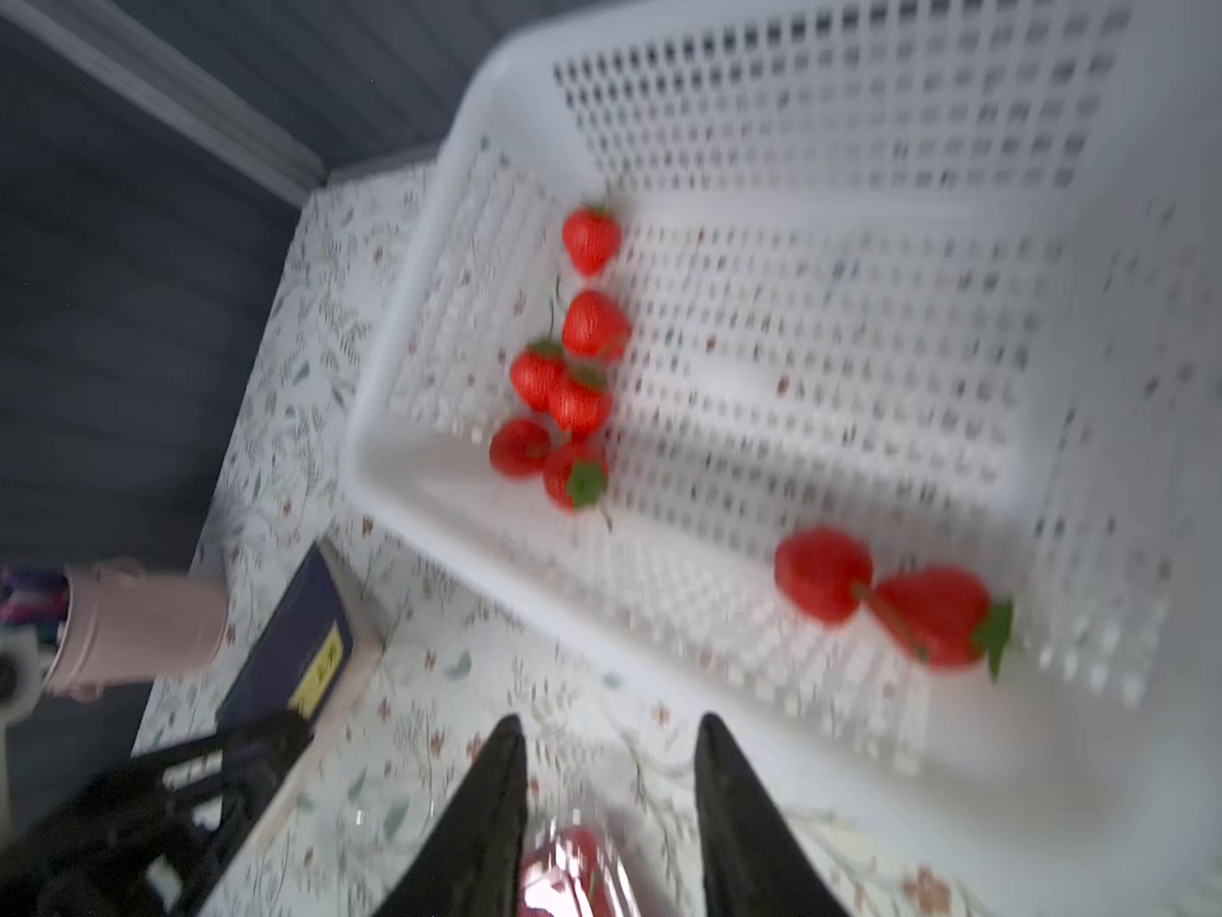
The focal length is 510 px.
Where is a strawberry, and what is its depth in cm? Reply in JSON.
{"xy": [599, 329], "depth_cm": 31.3}
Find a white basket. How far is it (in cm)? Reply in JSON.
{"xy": [986, 275], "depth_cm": 23.7}
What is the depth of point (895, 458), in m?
0.24
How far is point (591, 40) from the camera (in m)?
0.26
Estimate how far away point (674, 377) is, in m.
0.31
